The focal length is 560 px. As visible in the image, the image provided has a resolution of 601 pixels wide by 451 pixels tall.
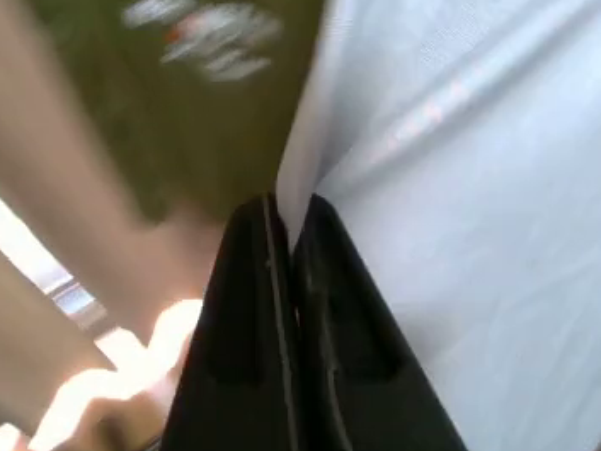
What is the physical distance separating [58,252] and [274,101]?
0.54m

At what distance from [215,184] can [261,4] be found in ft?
0.91

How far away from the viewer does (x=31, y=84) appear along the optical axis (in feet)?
2.40

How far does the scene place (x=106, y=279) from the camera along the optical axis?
3.290 feet

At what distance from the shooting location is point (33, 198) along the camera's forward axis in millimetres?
829

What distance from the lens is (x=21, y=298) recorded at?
0.91m

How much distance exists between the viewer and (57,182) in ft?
2.77

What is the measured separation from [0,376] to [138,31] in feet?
2.49

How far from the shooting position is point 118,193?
3.008 ft

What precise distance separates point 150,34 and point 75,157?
364 millimetres

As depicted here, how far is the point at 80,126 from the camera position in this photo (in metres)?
0.81

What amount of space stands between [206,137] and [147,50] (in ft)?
0.40

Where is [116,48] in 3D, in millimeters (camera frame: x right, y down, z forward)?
(-197, -190, 574)

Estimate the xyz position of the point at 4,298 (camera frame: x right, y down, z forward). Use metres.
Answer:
(-0.512, 0.126, 0.897)

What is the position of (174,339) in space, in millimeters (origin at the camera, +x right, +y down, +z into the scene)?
(-274, 247, 1165)

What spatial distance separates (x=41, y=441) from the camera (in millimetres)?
1057

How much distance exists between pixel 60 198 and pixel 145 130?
0.28 metres

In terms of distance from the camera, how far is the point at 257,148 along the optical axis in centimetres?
63.7
